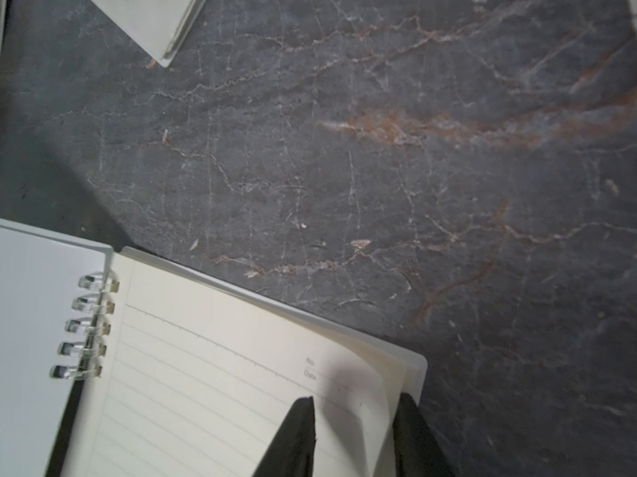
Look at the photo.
Sideways, where's the notebook at pixel (196, 358) compared to the fingertips, in cm? No need to be exact.
The left/right gap between the gripper fingers and the notebook at pixel (196, 358) measures 7 cm to the left.
How much farther forward along the gripper's pointing direction is the notebook at pixel (196, 358) than the fingertips, in cm? No need to be exact.
Only counting the approach direction, the notebook at pixel (196, 358) is forward of the fingertip plane by 4 cm.
